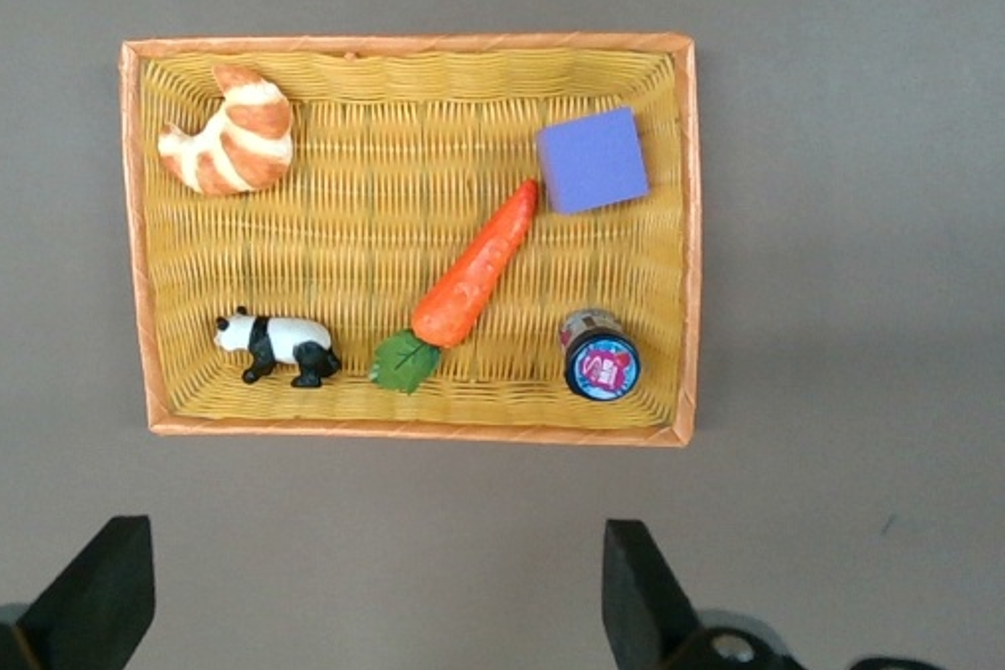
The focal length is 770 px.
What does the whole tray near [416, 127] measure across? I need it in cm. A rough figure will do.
28 cm

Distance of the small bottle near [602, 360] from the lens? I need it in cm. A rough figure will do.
51 cm

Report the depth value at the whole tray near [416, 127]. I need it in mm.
584 mm

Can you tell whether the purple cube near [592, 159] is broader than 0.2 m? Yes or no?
No

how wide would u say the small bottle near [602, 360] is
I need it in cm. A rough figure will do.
4 cm

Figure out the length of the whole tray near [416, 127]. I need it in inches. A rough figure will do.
16 in

